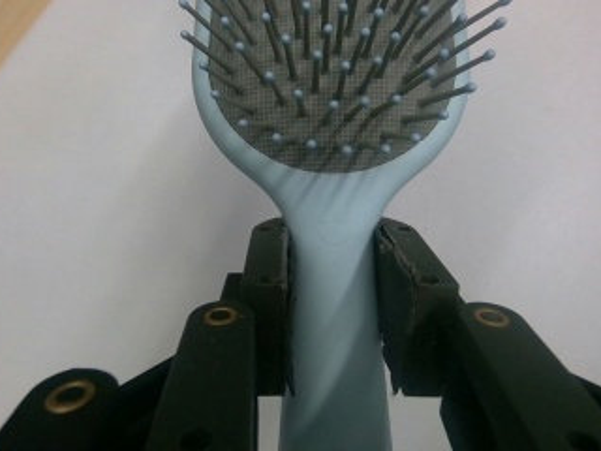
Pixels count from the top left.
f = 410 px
The light blue hairbrush seen at <339, 141> sits 9.5 cm from the camera.
The picture puts the spot at <115, 145> at a depth of 25.1 cm.
From the lens, the spot at <558, 29> is about 22.8 cm away.
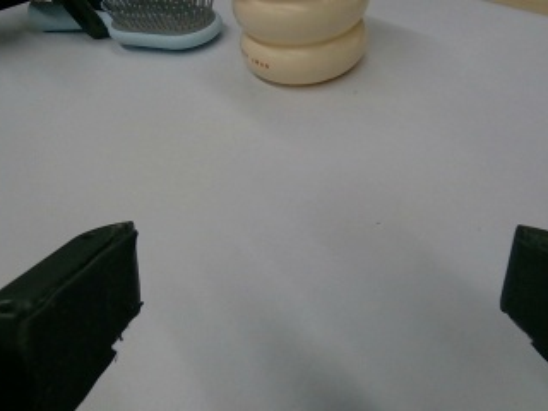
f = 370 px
The cream container seen at <305, 41> sits 25.8 cm from the camera.
The picture puts the hairbrush seen at <163, 23> at a depth of 34.1 cm.
From the lens, the spot at <504, 374> is about 14.3 cm away.
